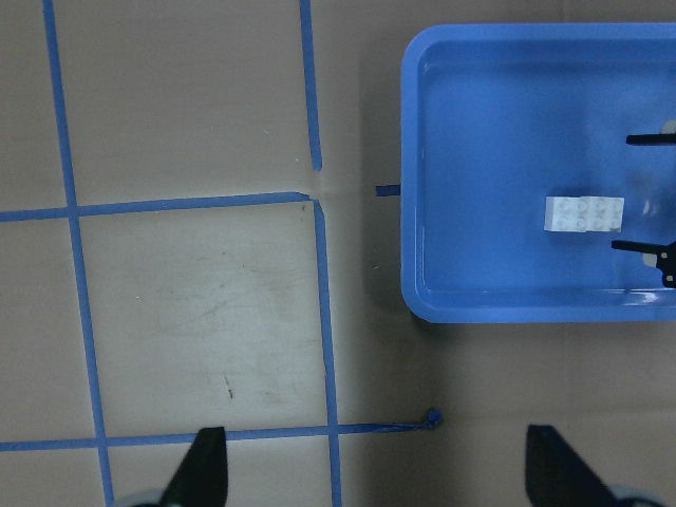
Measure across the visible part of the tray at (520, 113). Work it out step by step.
Real size ≈ 26.2 cm
Edges: (538, 24), (538, 320)
Size in the image = 320 - 24 = 296 px
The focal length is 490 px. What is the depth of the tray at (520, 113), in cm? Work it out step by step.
Depth = focal length × real size / size in the image = 490 × 26.2 / 296 = 43.4 cm
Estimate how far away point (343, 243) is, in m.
0.479
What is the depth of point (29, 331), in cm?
49.2
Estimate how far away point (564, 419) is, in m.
0.498
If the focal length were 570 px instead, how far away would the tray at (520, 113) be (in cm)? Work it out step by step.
Depth = focal length × real size / size in the image = 570 × 26.2 / 296 = 50.5 cm
